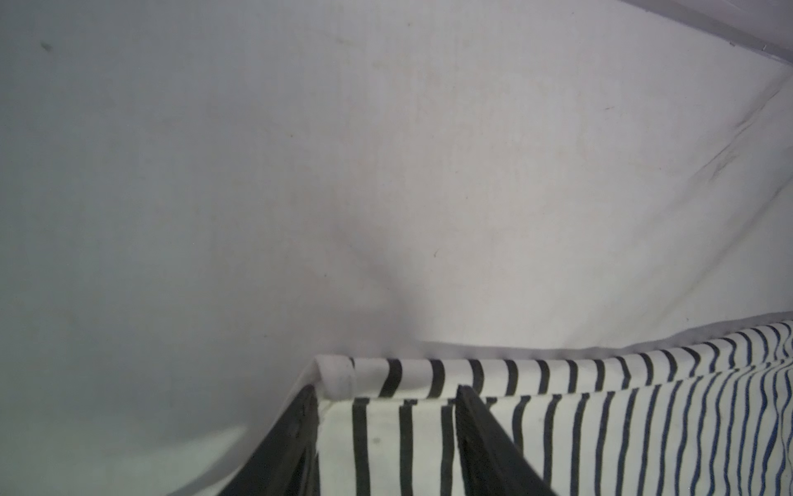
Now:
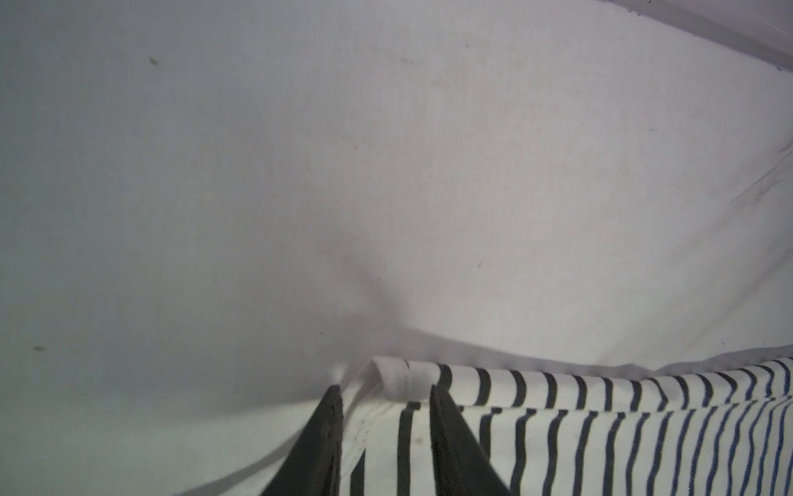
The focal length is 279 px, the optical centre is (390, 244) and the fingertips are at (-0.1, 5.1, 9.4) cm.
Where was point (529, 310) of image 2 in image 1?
[489, 298]
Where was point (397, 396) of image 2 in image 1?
[339, 395]
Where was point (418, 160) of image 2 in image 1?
[362, 147]
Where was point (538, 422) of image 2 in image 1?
[500, 410]
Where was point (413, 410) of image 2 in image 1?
[364, 408]
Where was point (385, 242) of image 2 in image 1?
[331, 236]
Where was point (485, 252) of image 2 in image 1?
[440, 241]
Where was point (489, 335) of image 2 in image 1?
[448, 326]
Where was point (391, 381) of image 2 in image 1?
[332, 380]
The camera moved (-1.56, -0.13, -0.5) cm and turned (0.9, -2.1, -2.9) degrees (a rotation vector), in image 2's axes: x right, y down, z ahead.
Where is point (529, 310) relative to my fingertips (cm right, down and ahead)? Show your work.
In image 1: (489, 298)
Lens distortion: small
With the camera's turn undone = (489, 298) rotated by (-0.9, 2.1, 2.9) degrees = (498, 309)
Shift in x = 498 - 529 = -31 px
Pixels from centre = 498 - 390 = 108 px
Depth = (focal length × move right - pixels from centre × move ahead) / shift = (279 × (-1.56) - 108 × (-0.5)) / (-31) = (-435.24 - (-54)) / (-31) = -381.24 / (-31) = 12.3 cm
Right of the camera ≈ 6.2 cm
Down from the camera ≈ 2.7 cm
From the fingertips = (right, down, depth) - fingertips = (6.2, 2.7, 12.3) - (-0.1, 5.1, 9.4) = (6.3, -2.4, 2.9) cm
Between the fingers? no
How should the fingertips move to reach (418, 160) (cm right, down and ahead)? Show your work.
In image 1: (362, 147)
Lens distortion: small
With the camera's turn undone = (362, 147) rotated by (-0.9, 2.1, 2.9) degrees = (377, 151)
Shift in x = 377 - 418 = -41 px
Pixels from centre = 377 - 390 = -13 px
Depth = (focal length × move right - pixels from centre × move ahead) / shift = (279 × (-1.56) - (-13) × (-0.5)) / (-41) = (-435.24 - 6.5) / (-41) = -441.74 / (-41) = 10.8 cm
Right of the camera ≈ 1.1 cm
Down from the camera ≈ -3.0 cm
From the fingertips = (right, down, depth) - fingertips = (1.1, -3.0, 10.8) - (-0.1, 5.1, 9.4) = (1.2, -8.1, 1.4) cm
Between the fingers? no
